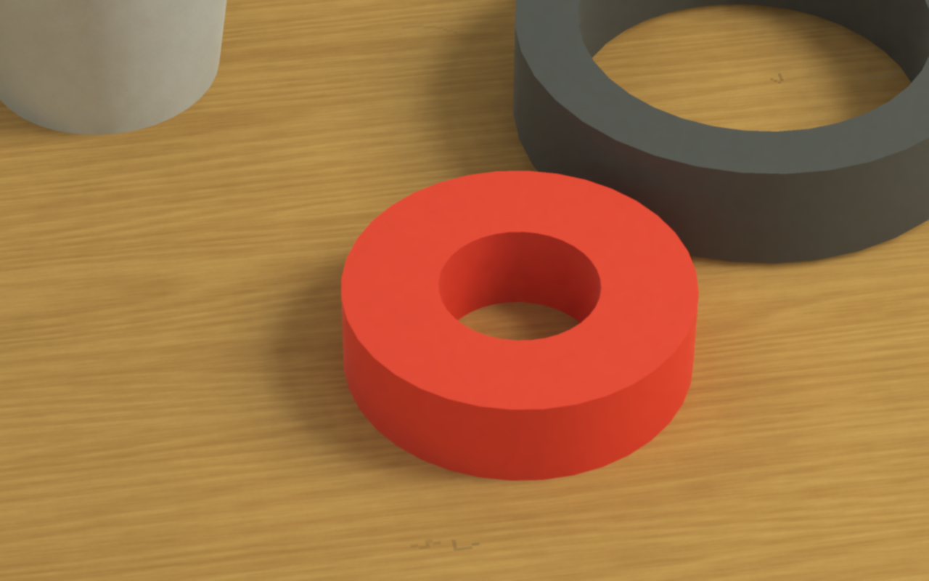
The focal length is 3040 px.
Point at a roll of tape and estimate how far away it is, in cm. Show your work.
Pixel: (512, 384)
Endpoints: (342, 325), (695, 325)
Apparent span = 695 - 342 = 353 px
Real span: about 6.8 cm
Distance = focal length * real span / apparent span = 3040 * 6.8 / 353 = 58.6 cm
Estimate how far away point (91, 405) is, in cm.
59.9
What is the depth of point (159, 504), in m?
0.58
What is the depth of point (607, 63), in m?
0.68
